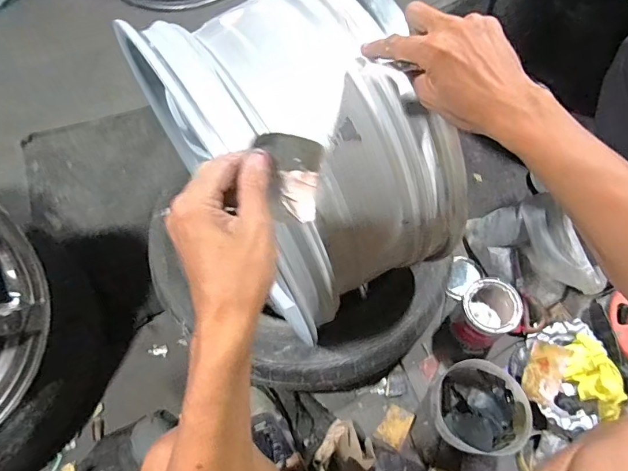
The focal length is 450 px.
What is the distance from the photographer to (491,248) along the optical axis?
0.895 m

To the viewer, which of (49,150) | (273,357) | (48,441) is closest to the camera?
(273,357)

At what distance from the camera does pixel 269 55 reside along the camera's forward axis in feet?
1.612

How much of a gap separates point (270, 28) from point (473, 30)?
8.64 inches

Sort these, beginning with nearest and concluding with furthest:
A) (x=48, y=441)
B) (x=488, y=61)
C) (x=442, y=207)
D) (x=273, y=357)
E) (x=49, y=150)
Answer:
(x=488, y=61) → (x=442, y=207) → (x=273, y=357) → (x=48, y=441) → (x=49, y=150)

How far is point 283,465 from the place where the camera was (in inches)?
26.61

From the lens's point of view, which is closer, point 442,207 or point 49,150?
point 442,207

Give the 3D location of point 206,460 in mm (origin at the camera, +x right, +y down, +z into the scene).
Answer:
(-68, 144, 277)

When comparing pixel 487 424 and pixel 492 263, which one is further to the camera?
pixel 492 263

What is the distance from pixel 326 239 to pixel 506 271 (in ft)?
1.773

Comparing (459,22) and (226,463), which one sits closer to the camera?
(226,463)

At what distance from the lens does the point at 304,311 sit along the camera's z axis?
47.8 cm

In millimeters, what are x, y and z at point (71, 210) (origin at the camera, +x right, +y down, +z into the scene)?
(-521, -46, 1033)

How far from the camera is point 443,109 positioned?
1.331 feet

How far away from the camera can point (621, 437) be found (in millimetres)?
550

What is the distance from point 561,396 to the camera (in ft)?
2.515

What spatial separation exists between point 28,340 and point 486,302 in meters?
0.763

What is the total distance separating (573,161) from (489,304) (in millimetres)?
518

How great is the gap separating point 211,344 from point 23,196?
940mm

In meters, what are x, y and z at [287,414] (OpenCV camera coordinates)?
(-0.046, 0.328, 0.790)

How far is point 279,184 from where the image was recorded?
36.2 cm

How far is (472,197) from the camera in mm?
1046

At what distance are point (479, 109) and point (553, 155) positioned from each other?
0.241 feet
